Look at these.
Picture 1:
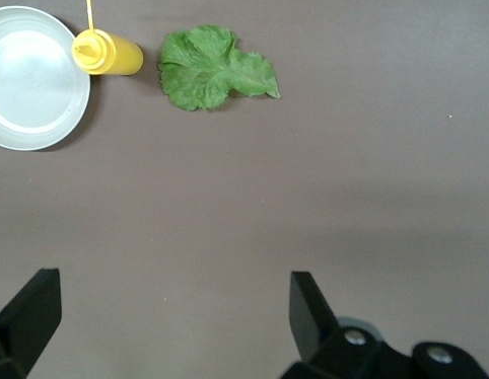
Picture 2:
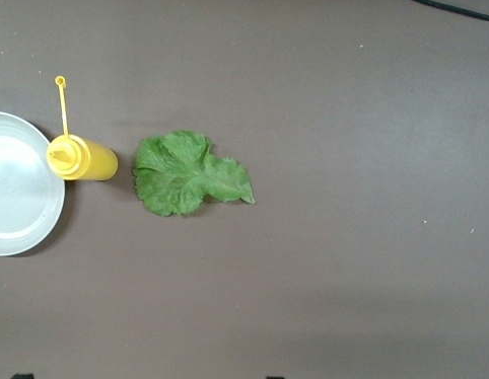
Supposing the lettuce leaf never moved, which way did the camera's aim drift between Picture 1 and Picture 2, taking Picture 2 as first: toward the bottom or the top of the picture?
The bottom.
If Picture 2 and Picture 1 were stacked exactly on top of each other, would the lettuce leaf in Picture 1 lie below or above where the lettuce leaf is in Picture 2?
Above.
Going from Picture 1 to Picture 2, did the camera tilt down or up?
Up.
